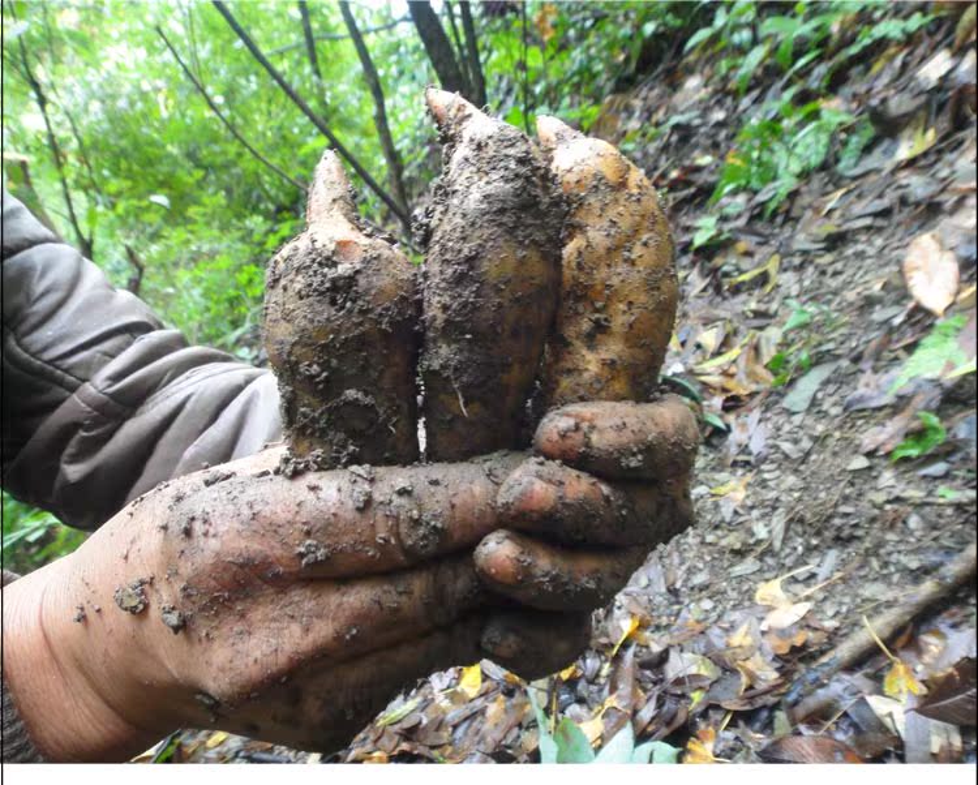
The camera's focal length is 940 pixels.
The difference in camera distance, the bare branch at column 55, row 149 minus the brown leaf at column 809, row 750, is 88 centimeters.
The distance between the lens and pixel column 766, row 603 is 88 centimeters.
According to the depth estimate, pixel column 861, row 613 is 81 centimeters from the camera.
